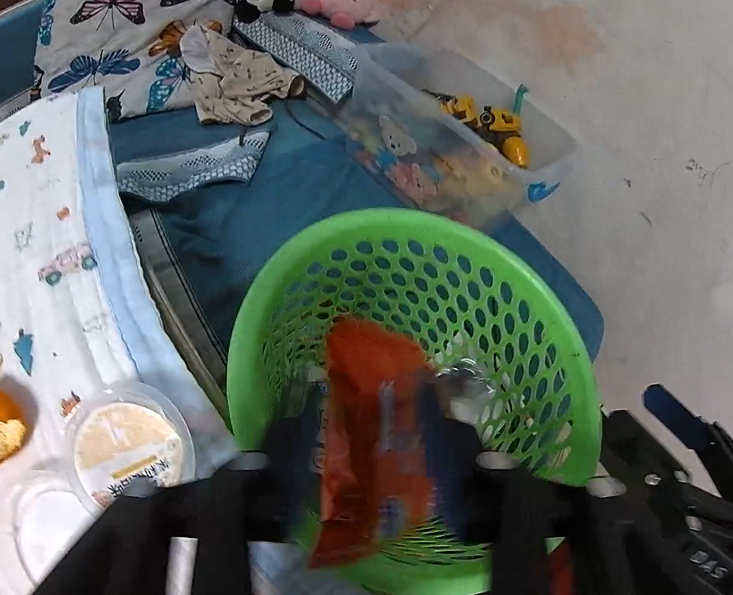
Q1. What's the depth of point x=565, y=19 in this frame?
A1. 50.0 centimeters

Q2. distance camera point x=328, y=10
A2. 76.1 centimeters

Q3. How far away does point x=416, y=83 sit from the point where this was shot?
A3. 78.4 centimeters

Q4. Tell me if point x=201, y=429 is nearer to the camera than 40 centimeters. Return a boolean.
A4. True

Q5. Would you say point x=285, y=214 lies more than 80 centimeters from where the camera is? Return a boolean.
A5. False

